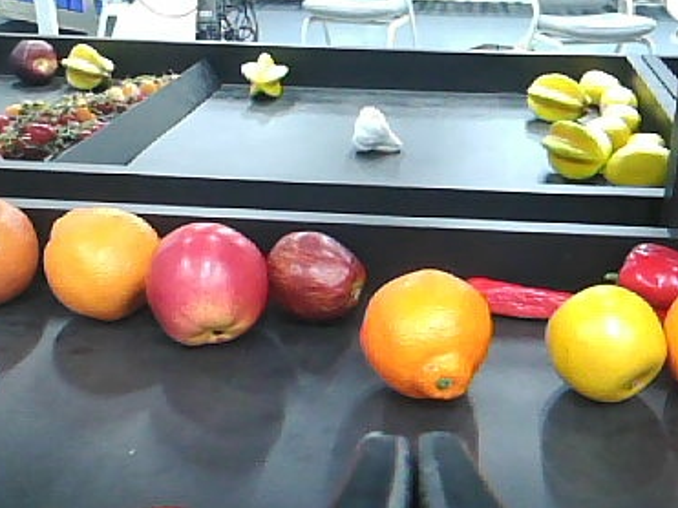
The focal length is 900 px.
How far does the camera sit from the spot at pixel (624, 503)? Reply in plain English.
Around 54.2 cm.
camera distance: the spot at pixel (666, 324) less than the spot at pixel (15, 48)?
yes
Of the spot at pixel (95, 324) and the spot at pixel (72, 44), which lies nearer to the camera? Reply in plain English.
The spot at pixel (95, 324), I think.
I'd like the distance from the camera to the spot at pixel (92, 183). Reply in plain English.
It's about 91.2 cm away.
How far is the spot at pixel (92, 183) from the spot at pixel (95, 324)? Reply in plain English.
Estimated: 21.1 cm.
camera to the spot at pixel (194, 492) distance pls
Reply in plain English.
55.1 cm.
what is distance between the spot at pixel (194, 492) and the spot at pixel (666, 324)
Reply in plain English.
About 35.0 cm.
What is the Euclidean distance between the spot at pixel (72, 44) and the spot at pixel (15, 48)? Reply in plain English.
Around 9.8 cm, point to point.
